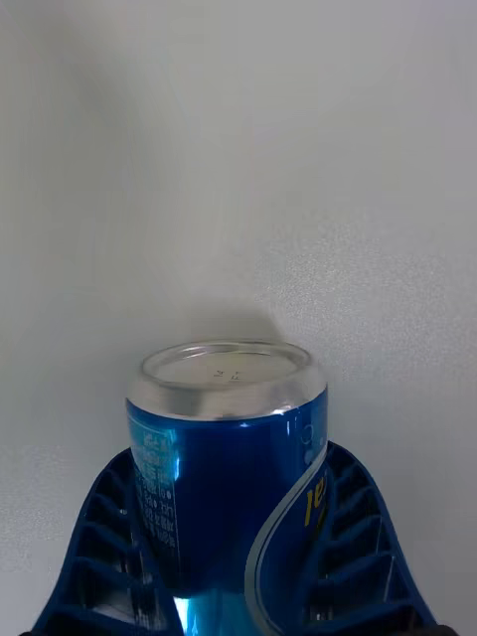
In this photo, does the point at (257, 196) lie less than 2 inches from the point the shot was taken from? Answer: No.
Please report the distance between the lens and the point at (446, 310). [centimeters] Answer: Around 12.7 centimeters.
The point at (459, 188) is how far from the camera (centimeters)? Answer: Around 12.5 centimeters.
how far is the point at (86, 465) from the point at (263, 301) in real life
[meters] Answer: Around 0.083 meters.
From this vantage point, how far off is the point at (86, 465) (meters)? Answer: Around 0.135 meters.
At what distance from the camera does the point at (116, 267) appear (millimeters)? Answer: Around 129 millimeters.
